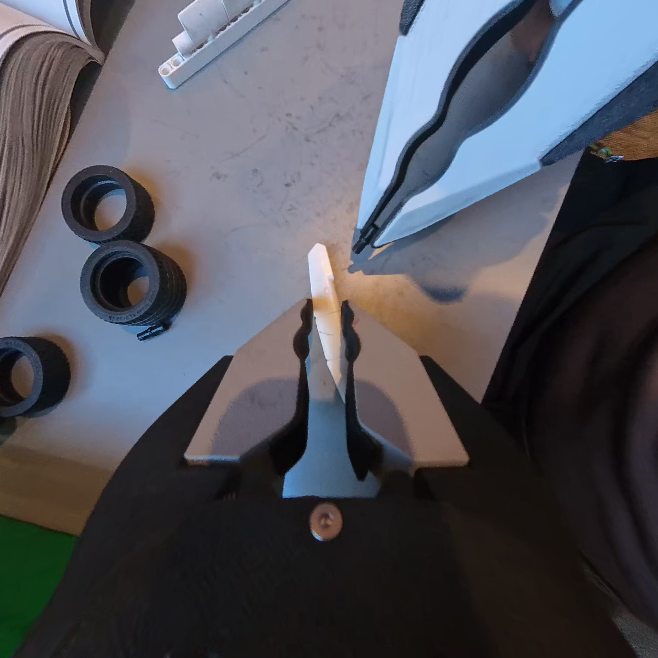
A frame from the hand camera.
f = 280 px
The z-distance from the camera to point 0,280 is 161 millimeters.
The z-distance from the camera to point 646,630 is 234 millimeters.
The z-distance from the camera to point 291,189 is 158 millimeters.
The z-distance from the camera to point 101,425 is 158 millimeters.
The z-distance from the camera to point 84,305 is 161 millimeters.
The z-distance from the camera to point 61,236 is 163 millimeters.
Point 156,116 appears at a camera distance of 163 millimeters.
